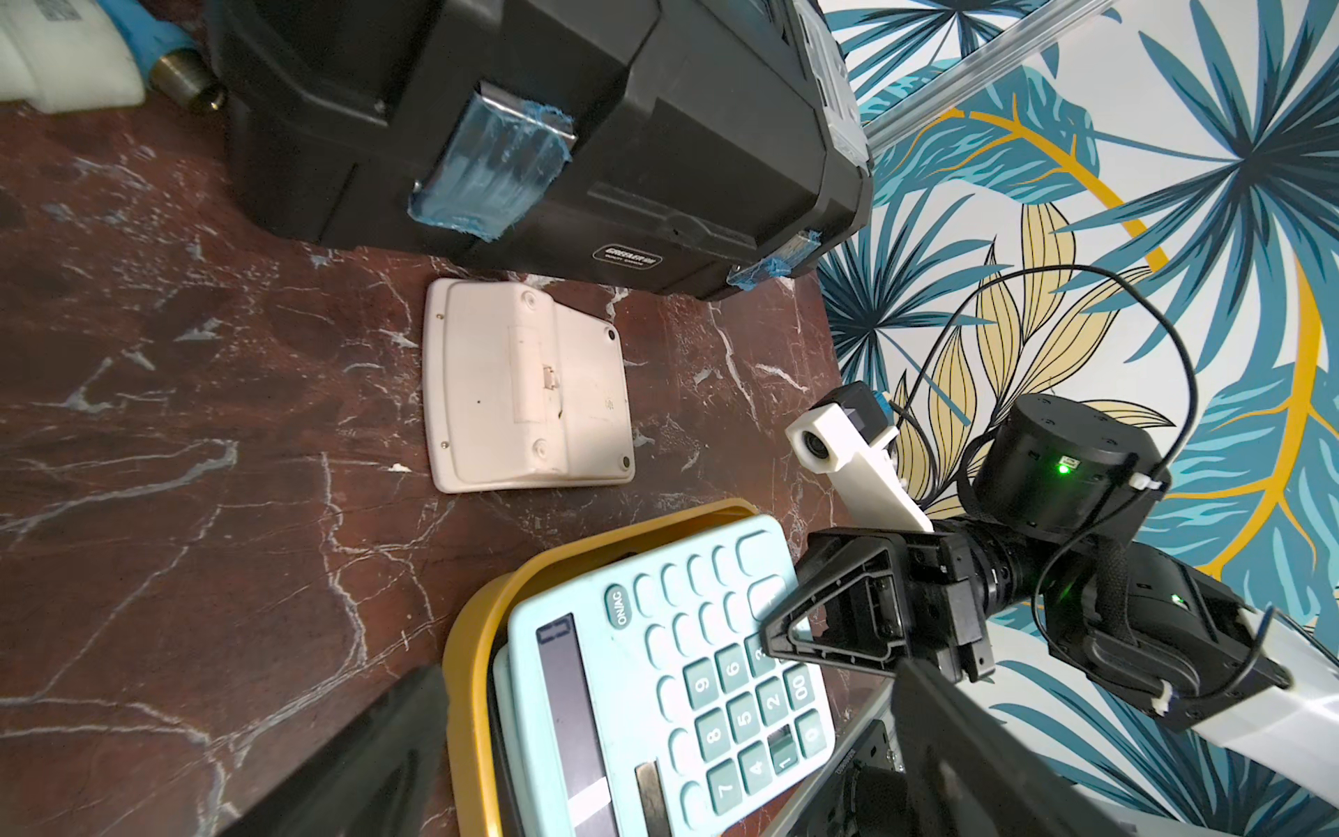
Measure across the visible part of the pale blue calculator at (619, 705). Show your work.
Real size ≈ 13.5 cm
Opposite edges: (503, 736), (786, 662)
Apparent size = √((786 - 503)² + (736 - 662)²) = 293 px
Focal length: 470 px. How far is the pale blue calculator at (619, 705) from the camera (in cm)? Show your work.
Depth = focal length × real size / apparent size = 470 × 13.5 / 293 = 21.7 cm
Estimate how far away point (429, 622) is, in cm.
23.9
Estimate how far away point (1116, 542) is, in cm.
25.4
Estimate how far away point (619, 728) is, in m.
0.197
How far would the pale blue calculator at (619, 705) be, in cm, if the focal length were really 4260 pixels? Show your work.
Depth = focal length × real size / apparent size = 4260 × 13.5 / 293 = 196.3 cm
